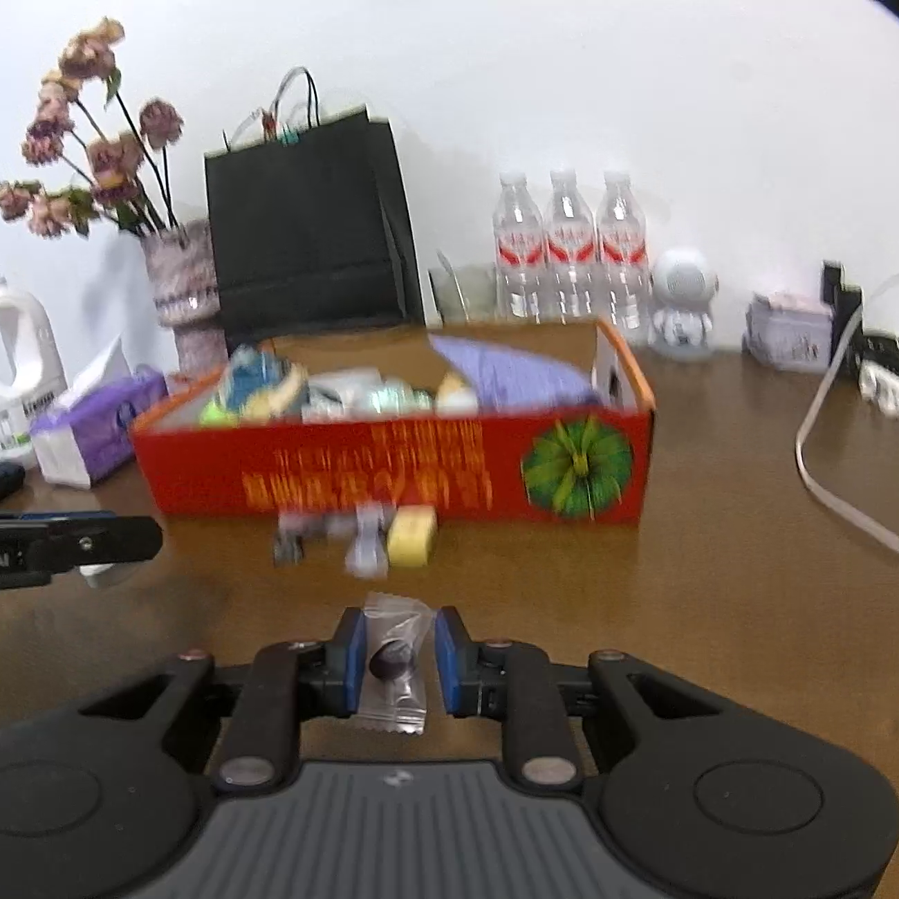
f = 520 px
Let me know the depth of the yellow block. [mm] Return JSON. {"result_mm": 269}
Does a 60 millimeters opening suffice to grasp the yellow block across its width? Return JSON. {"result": true}
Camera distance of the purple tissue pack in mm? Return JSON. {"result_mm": 427}
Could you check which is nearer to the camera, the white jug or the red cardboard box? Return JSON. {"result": "red cardboard box"}
